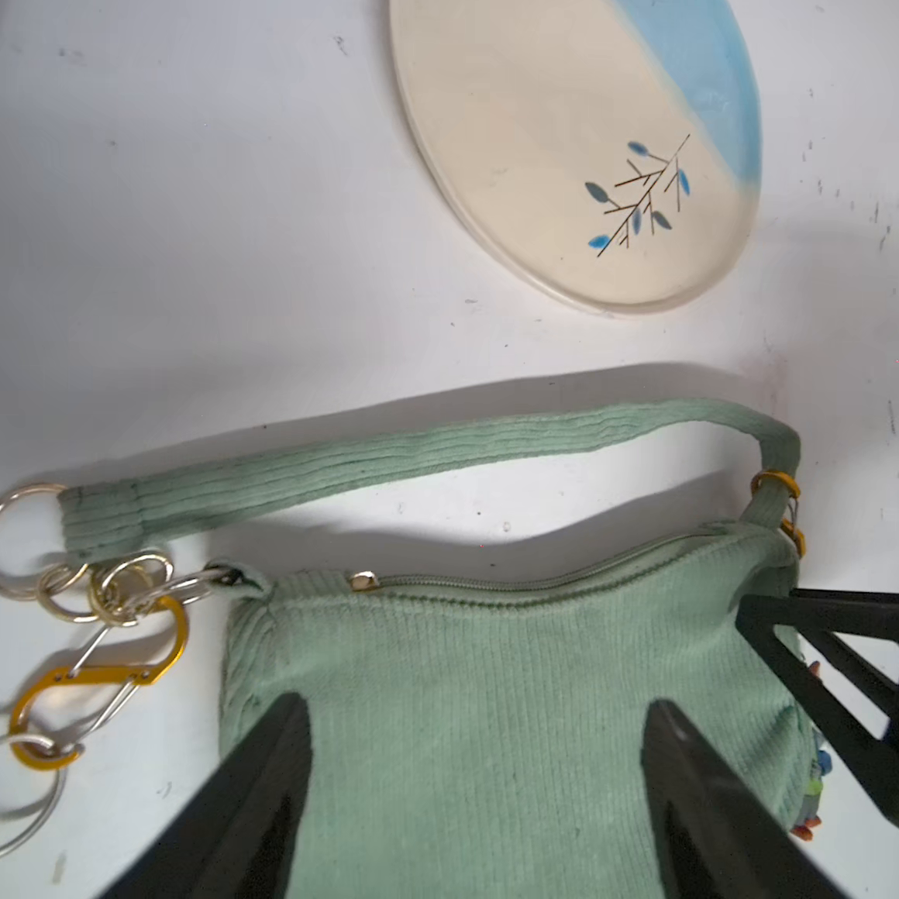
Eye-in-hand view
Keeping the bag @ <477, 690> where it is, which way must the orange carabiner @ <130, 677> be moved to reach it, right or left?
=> right
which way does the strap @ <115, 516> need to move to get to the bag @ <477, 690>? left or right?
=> right
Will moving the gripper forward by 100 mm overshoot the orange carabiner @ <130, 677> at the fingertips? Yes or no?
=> yes
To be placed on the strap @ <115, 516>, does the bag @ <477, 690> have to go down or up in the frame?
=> up
